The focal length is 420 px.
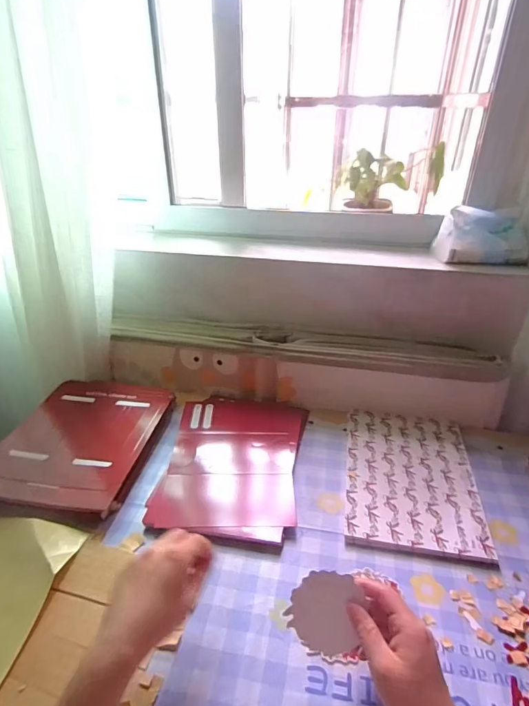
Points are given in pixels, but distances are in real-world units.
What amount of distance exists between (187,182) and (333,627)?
86.7cm

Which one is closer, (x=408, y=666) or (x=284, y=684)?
(x=408, y=666)

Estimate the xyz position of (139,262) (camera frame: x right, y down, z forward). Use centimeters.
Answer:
(-23.9, -17.0, 81.1)

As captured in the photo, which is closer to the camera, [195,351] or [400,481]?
[400,481]

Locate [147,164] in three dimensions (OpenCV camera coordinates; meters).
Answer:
(-0.213, -0.339, 0.782)

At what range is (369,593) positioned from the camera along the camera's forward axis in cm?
35.4

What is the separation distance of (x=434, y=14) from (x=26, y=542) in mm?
1252

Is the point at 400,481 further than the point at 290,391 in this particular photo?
No

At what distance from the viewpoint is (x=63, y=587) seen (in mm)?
426

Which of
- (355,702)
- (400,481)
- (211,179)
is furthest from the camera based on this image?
(211,179)

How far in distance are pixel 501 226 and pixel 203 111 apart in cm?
59.5

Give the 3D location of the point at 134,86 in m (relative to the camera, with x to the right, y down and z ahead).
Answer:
(-0.212, -0.432, 0.714)

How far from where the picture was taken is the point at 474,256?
27.03 inches

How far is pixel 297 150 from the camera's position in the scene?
3.401 feet

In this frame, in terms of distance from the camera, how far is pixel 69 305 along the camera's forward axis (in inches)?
27.10

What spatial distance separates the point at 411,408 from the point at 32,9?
795 millimetres

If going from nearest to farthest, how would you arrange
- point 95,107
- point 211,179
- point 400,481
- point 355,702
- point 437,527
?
point 355,702 < point 437,527 < point 400,481 < point 95,107 < point 211,179

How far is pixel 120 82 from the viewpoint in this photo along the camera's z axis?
68.5 cm

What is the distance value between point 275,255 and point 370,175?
31.4 centimetres

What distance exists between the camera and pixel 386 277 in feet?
4.11

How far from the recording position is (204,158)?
36.15 inches

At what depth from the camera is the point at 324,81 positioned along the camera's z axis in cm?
97.5

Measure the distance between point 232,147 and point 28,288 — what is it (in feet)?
1.52
